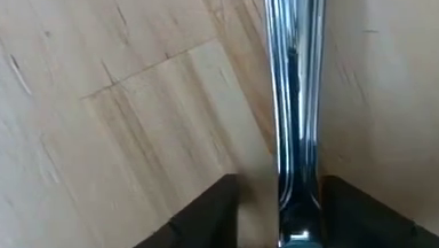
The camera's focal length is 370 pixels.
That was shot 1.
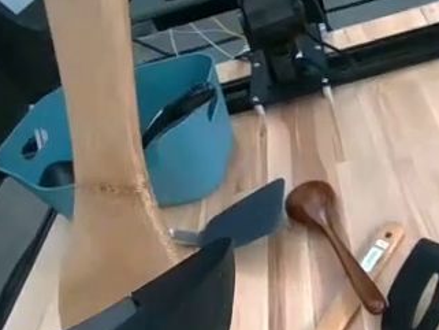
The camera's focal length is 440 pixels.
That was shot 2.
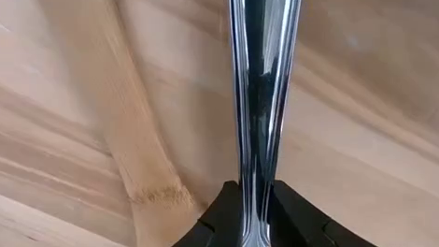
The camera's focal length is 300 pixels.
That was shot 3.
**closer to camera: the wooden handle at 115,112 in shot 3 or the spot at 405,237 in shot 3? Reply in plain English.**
Comparing the wooden handle at 115,112 in shot 3 and the spot at 405,237 in shot 3, the smaller distance from the camera belongs to the wooden handle at 115,112 in shot 3.

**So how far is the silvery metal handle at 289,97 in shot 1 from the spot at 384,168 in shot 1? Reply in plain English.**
From the silvery metal handle at 289,97 in shot 1 to the spot at 384,168 in shot 1 it is 1.3 in.

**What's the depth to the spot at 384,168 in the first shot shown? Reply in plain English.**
In camera coordinates, the spot at 384,168 in the first shot shown has a depth of 3.7 in.

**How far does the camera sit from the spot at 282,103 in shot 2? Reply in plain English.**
The photo places the spot at 282,103 in shot 2 at a depth of 27.1 in.

